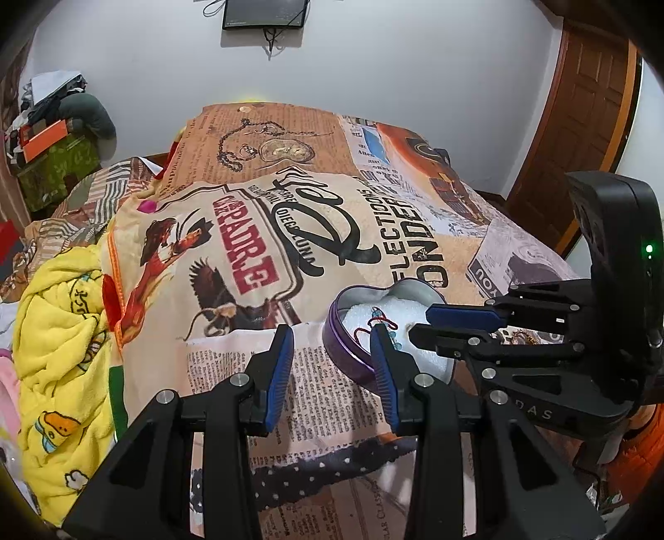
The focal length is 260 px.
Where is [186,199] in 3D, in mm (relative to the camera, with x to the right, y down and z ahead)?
(-256, -119, 378)

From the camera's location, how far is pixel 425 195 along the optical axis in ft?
1.697

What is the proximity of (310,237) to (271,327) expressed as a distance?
3.95 inches

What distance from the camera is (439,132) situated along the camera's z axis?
4.740ft

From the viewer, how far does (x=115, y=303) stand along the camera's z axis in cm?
26.0

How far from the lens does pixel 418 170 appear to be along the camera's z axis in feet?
2.021

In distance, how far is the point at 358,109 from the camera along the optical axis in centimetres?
126.9

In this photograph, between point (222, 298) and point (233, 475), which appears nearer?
point (233, 475)

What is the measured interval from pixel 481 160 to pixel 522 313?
205.4 cm

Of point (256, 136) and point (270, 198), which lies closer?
point (270, 198)

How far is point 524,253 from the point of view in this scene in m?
0.338

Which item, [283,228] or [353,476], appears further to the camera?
[283,228]

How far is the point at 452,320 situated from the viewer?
6.08 inches

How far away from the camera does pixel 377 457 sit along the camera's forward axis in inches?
5.05

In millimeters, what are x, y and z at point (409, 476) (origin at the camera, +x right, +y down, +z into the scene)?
(49, 135, 119)

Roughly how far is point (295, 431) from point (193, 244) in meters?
0.219

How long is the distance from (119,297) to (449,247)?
0.452 m
